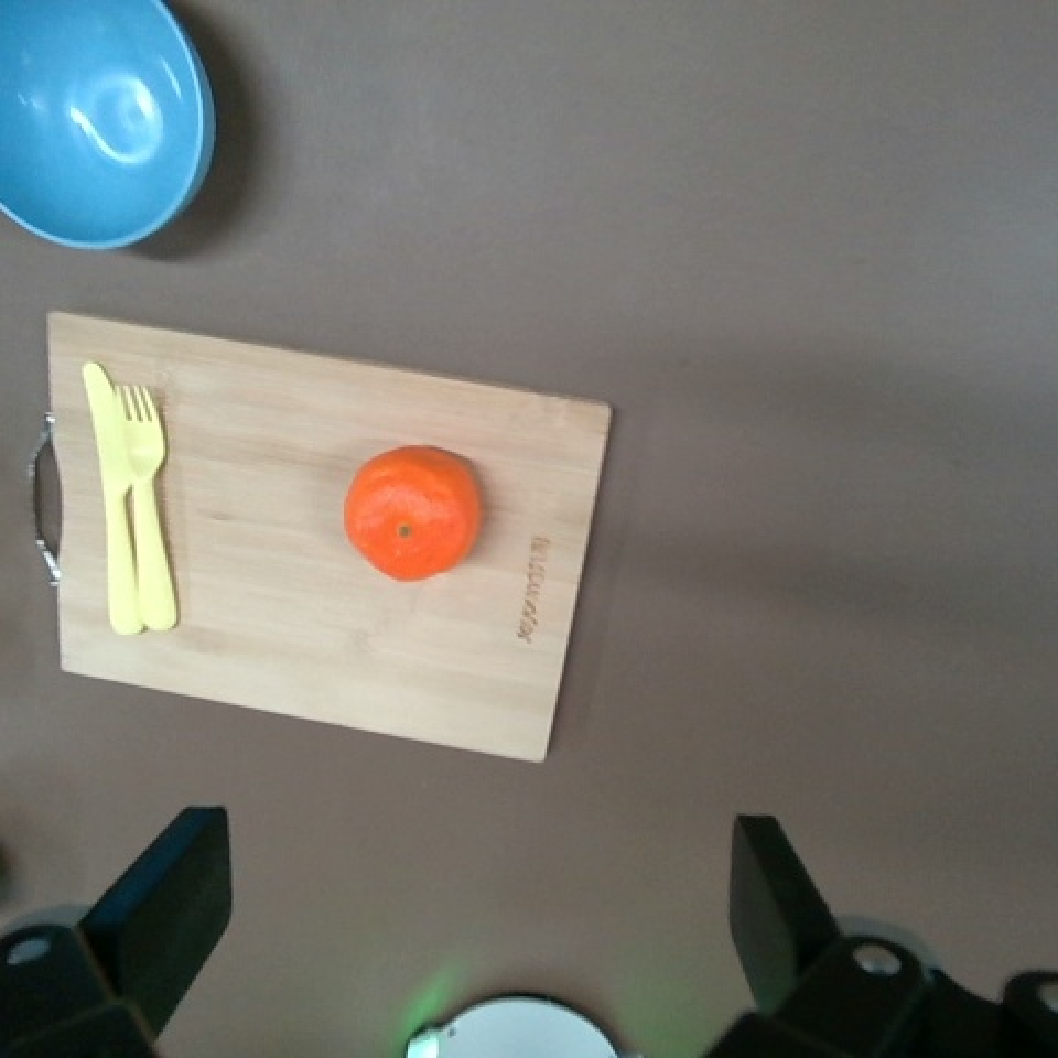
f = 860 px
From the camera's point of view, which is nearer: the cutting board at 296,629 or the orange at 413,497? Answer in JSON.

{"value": "orange"}

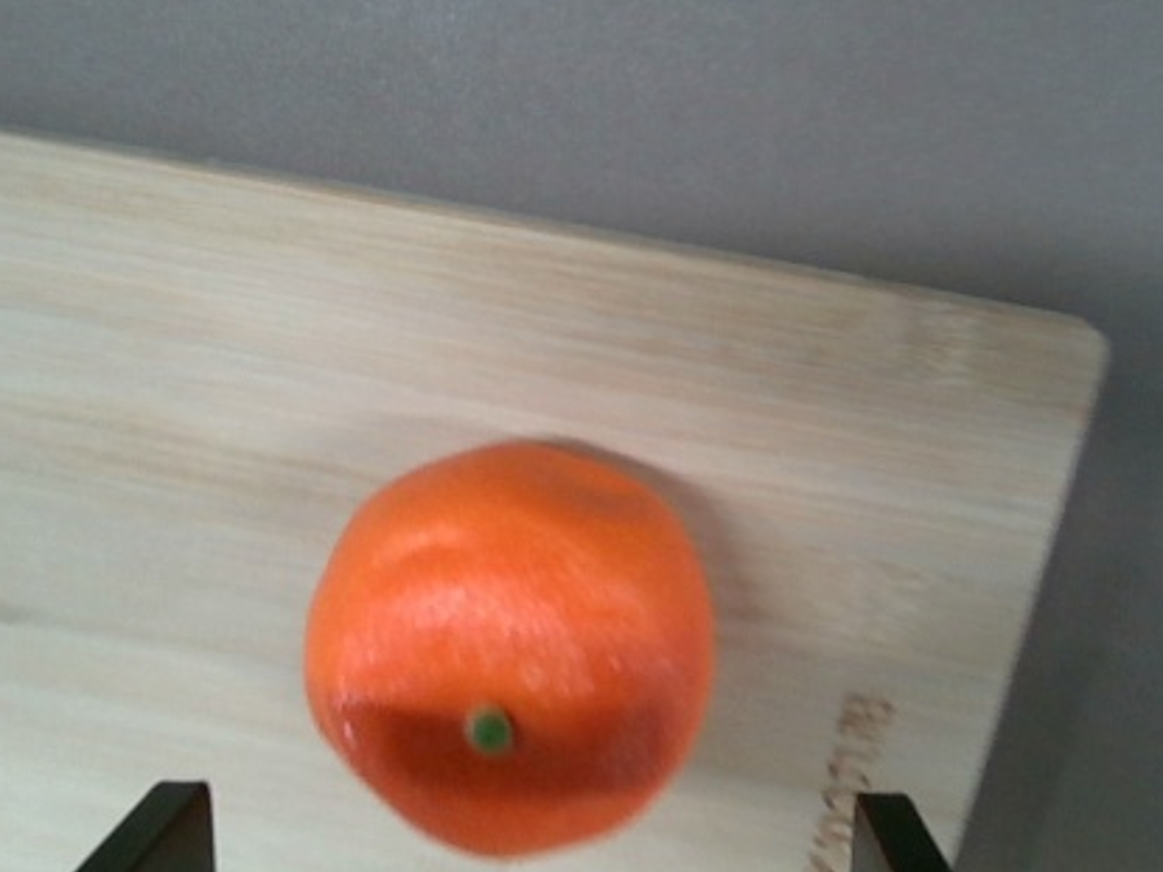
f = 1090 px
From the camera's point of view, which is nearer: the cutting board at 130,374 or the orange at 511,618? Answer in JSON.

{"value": "orange"}

